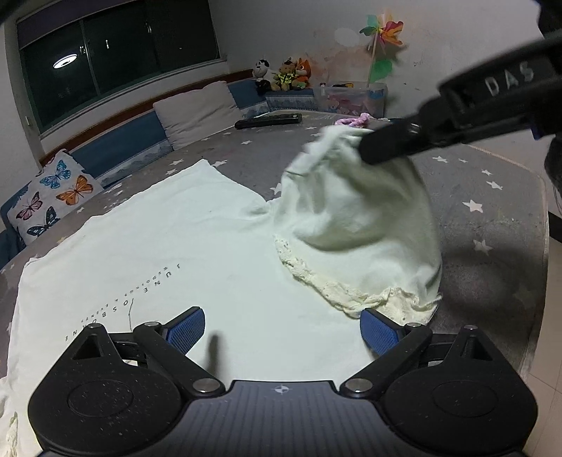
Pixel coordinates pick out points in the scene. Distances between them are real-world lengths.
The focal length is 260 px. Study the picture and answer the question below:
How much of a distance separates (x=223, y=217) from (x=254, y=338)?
0.155 meters

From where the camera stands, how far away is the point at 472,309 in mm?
148

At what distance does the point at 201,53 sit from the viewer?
2136 mm

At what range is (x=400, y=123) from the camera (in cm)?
9.7

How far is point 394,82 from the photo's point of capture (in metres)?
1.272

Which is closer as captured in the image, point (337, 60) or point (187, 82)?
point (337, 60)

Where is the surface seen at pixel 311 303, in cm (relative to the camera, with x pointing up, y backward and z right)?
(-4.0, -17.8, 1.9)

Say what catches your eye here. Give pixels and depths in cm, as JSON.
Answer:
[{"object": "bed", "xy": [491, 197], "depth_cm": 24.2}, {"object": "pale T-shirt", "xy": [158, 253], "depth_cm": 25.5}]

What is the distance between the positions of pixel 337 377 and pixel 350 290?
6.0 centimetres

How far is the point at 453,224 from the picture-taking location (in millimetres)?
217

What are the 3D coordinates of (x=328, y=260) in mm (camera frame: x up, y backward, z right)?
(-10, -188, 32)

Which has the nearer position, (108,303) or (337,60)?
(108,303)

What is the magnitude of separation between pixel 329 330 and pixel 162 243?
206mm

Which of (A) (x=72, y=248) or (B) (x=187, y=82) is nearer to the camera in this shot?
(A) (x=72, y=248)

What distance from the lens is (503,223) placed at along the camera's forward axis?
20.5cm

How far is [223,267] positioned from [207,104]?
1.794m

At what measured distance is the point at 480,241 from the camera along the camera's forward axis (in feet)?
0.637

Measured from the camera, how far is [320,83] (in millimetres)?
1653
